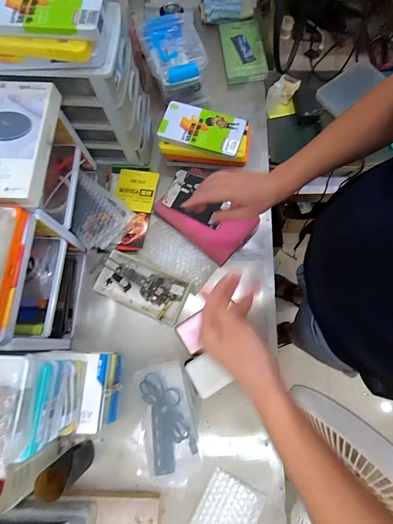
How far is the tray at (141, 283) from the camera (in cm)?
60.0
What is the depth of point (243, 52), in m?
0.76
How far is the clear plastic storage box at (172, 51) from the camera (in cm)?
70.2
